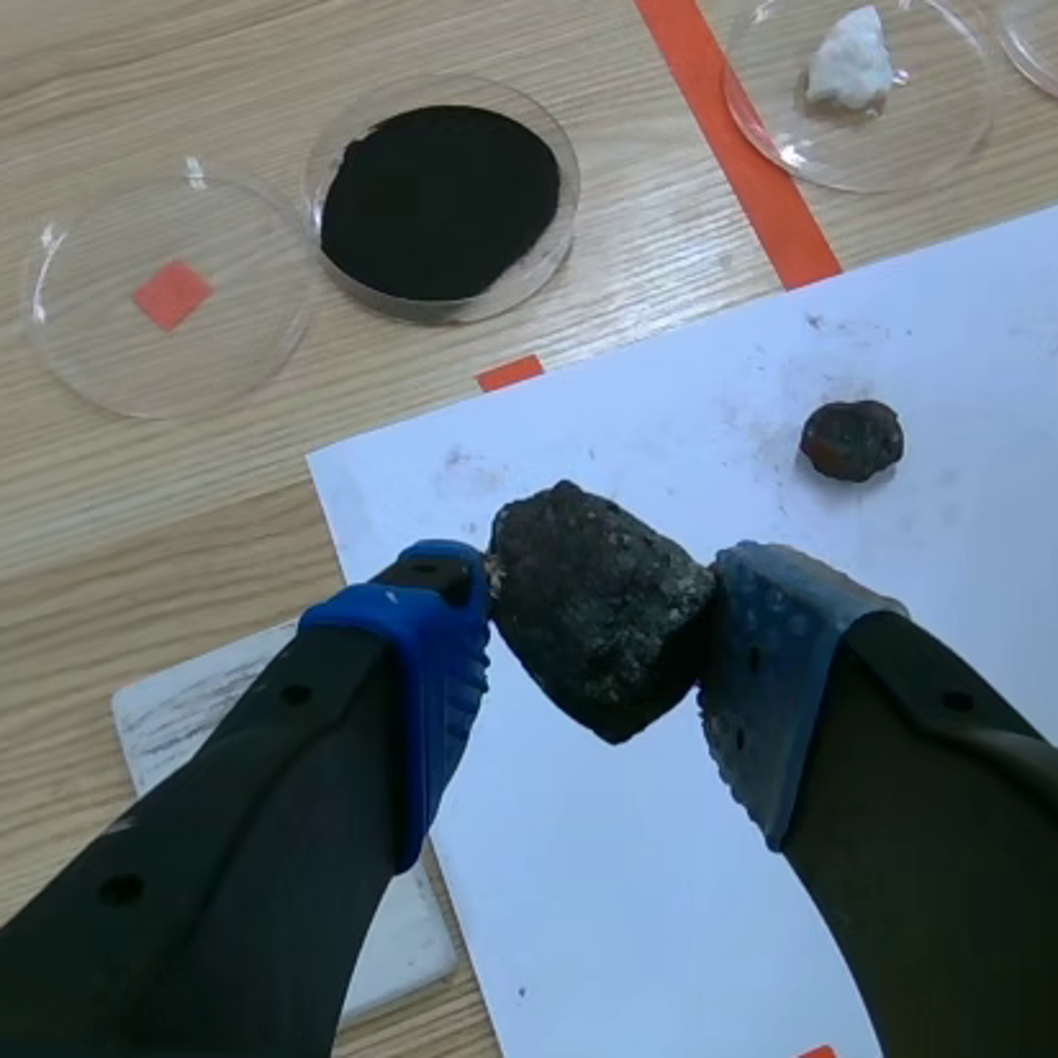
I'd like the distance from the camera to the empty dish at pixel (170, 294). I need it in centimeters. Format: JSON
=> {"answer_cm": 32.5}
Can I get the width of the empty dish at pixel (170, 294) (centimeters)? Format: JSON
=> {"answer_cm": 9.2}
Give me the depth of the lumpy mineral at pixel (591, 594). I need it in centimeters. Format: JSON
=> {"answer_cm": 13.9}
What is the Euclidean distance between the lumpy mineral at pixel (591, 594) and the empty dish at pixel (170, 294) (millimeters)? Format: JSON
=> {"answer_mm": 243}
